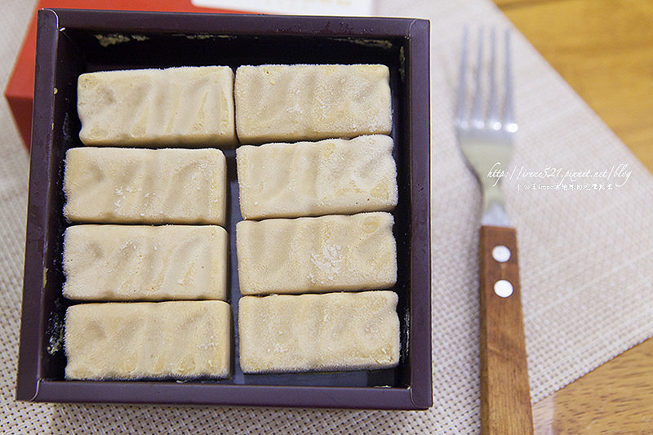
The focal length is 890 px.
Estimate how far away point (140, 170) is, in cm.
32.2
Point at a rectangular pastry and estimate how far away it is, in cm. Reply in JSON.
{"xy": [144, 262], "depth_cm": 31.7}
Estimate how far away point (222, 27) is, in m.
0.32
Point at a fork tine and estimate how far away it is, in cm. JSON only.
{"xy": [508, 89], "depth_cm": 37.9}
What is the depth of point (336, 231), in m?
0.32
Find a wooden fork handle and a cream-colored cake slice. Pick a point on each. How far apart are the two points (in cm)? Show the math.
Wooden fork handle: pixel (502, 337), depth ≈ 33.9 cm
Cream-colored cake slice: pixel (148, 339), depth ≈ 30.8 cm
Difference across the image ≈ 12.8 cm
Depth difference = 33.9 - 30.8 = 3.1 cm
Total distance = sqrt(difference across the image^2 + depth difference^2) = sqrt(12.8^2 + 3.1^2) = 13.2 cm
